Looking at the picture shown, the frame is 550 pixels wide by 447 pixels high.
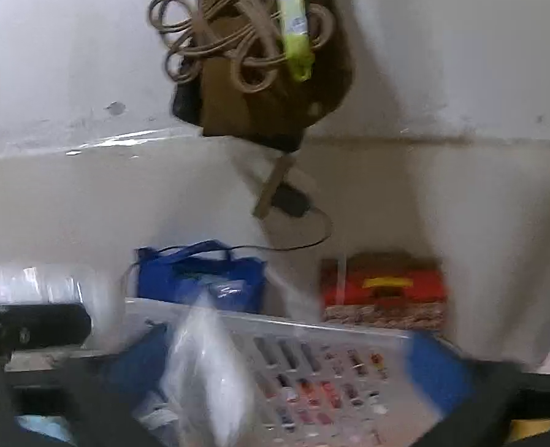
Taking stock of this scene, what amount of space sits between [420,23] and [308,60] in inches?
15.98

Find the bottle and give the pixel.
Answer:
[45, 287]

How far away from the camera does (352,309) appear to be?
0.898 m

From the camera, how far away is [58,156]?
0.878m

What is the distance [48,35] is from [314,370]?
35.18 inches

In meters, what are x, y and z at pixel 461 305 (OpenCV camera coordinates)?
(0.417, 0.185, 0.954)

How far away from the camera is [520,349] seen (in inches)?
38.62

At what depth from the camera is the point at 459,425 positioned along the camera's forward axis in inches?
2.56

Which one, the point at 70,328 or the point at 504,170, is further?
the point at 504,170

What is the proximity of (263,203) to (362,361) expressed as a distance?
0.611m

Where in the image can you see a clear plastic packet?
(213, 385)

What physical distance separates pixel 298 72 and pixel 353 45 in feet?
1.027

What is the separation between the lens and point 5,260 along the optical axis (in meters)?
0.917

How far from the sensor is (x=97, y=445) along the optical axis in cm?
6.2

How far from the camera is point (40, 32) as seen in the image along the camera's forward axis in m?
0.830

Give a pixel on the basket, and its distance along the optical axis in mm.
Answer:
[333,366], 292 mm

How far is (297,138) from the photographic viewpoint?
31.29 inches

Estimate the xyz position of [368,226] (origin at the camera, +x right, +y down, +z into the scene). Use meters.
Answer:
(0.189, 0.006, 0.917)

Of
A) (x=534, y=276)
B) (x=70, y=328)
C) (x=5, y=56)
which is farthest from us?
(x=534, y=276)

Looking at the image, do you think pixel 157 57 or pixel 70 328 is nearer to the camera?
pixel 70 328
